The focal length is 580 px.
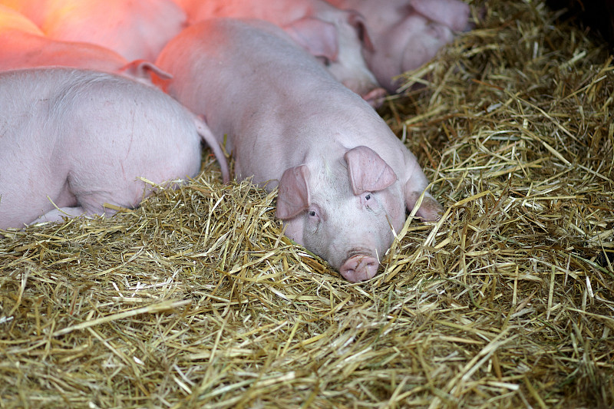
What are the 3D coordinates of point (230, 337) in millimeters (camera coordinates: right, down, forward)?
(-241, 420, 1820)

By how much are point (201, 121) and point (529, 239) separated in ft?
5.03

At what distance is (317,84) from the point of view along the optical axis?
2543 mm

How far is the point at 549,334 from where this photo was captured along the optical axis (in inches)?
73.3

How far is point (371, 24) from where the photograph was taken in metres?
3.73

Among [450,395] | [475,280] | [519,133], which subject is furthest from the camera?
[519,133]

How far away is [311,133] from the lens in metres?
2.28

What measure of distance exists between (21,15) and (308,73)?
175 centimetres

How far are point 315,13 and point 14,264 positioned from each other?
2.38m

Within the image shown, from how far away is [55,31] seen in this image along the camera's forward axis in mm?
3188

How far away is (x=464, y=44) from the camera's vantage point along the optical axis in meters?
3.46

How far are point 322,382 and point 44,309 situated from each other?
93 centimetres

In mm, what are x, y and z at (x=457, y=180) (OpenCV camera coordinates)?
(674, -106, 2572)

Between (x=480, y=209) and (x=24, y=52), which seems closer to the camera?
(x=480, y=209)

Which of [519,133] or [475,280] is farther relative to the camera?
[519,133]

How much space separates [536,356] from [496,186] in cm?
93

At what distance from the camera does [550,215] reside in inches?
91.2

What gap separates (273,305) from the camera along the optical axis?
196cm

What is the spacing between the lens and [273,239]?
221cm

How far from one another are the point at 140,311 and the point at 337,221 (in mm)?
746

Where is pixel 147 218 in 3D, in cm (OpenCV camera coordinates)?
(-65, 6, 237)

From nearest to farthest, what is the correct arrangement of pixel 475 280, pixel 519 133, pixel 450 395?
pixel 450 395
pixel 475 280
pixel 519 133

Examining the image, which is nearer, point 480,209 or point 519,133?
point 480,209
